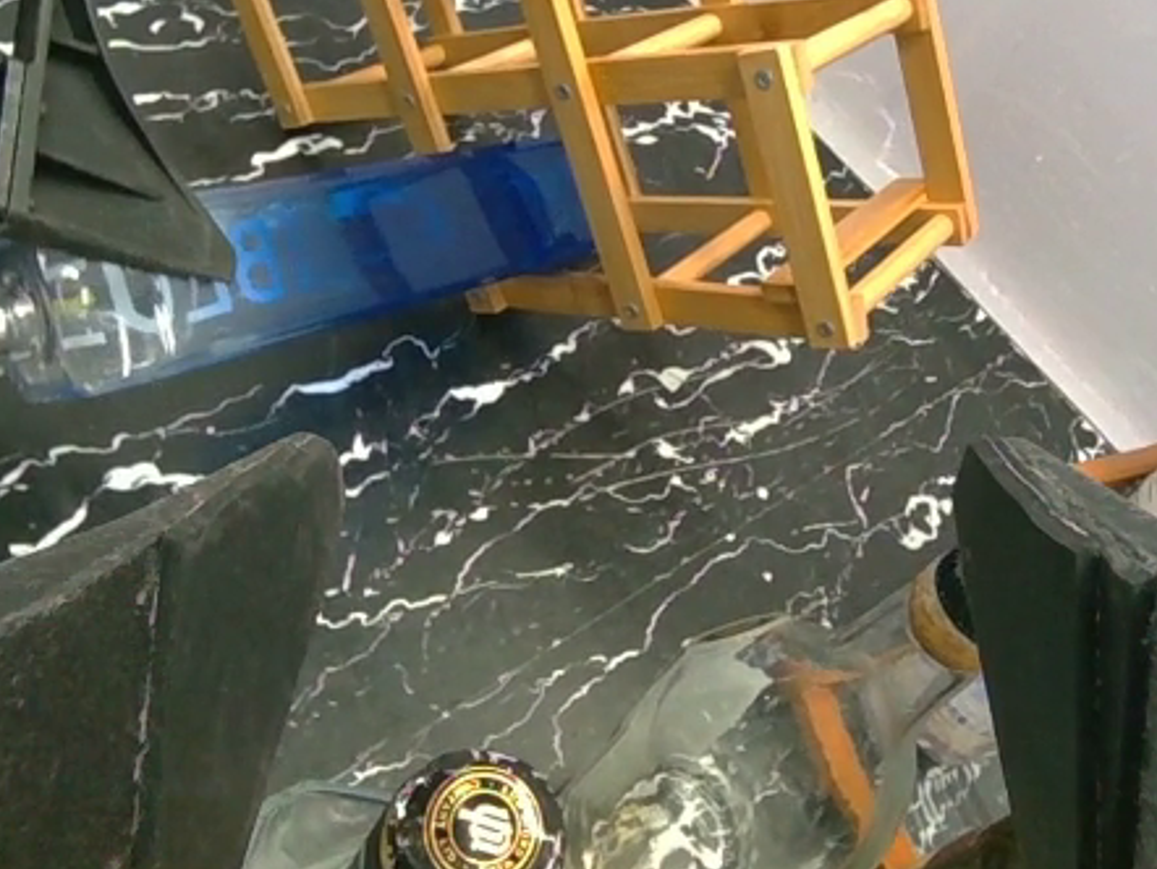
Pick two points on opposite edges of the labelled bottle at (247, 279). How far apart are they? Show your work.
True size ~ 5.9 cm
Endpoints: (224, 188), (265, 345)
Size in pixels = sqrt((265 - 224)**2 + (345 - 188)**2) = 162 px
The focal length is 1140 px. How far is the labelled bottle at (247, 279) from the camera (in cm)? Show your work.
Distance = focal length * true size / size in pixels = 1140 * 5.9 / 162 = 41.5 cm
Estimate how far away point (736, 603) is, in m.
0.551
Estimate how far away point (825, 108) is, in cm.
84.5
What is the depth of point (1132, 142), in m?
0.707
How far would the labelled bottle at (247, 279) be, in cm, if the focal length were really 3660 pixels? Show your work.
Distance = focal length * true size / size in pixels = 3660 * 5.9 / 162 = 133.3 cm
